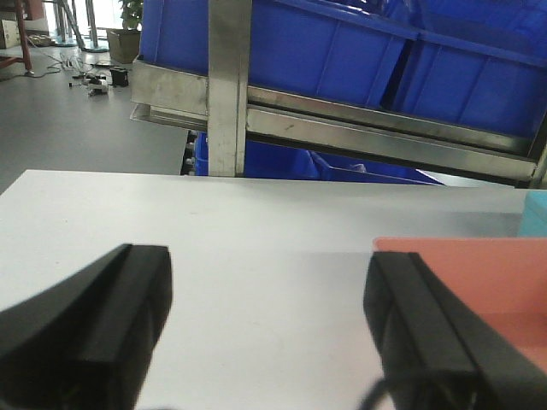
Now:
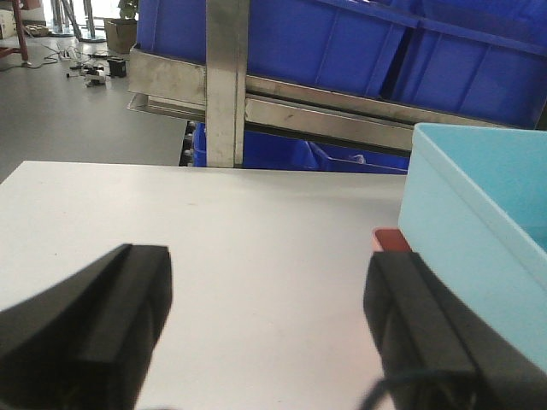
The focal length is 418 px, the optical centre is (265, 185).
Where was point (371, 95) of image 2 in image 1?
[372, 105]
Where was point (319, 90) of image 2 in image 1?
[320, 100]
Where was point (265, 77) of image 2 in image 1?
[266, 88]
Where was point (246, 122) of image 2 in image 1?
[247, 132]
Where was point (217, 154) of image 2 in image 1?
[219, 163]
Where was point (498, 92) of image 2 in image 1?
[498, 103]
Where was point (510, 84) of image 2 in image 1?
[510, 96]
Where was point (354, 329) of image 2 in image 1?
[355, 339]
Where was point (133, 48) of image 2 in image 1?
[136, 59]
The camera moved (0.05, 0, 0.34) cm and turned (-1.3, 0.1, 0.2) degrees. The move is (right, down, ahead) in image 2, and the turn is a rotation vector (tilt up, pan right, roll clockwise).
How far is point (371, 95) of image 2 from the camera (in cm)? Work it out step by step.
Same point in image 1: (372, 105)
Lens distortion: small
With the camera's turn undone = (372, 105) rotated by (1.3, -0.1, -0.2) degrees = (371, 95)
Disparity in x = 371 - 371 = 0 px, too small to triangulate
Estimated depth ~ 76.5 cm
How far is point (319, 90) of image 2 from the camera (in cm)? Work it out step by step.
Same point in image 1: (320, 100)
Lens distortion: small
With the camera's turn undone = (320, 100) rotated by (1.3, -0.1, -0.2) degrees = (319, 90)
Disparity in x = 319 - 319 = 0 px, too small to triangulate
Estimated depth ~ 72.2 cm
